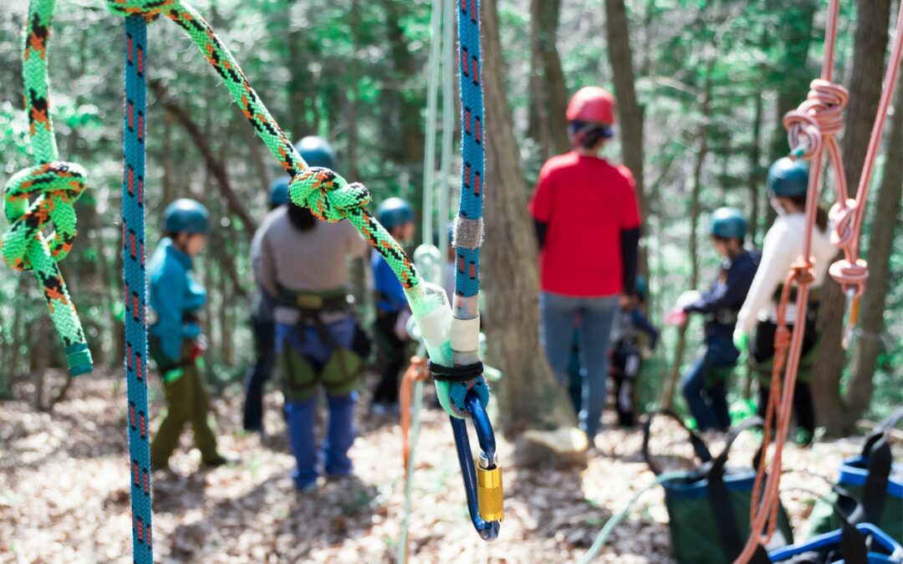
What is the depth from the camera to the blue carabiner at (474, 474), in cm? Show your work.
Edge pixels: (467, 394), (496, 538)
Physical size parallel to the image plane ≈ 31.6 cm
Size in pixels = √((496 - 467)² + (538 - 394)²) = 147 px
Focal length ≈ 740 px
Distance = focal length · physical size / size in pixels = 740 · 31.6 / 147 = 159.1 cm
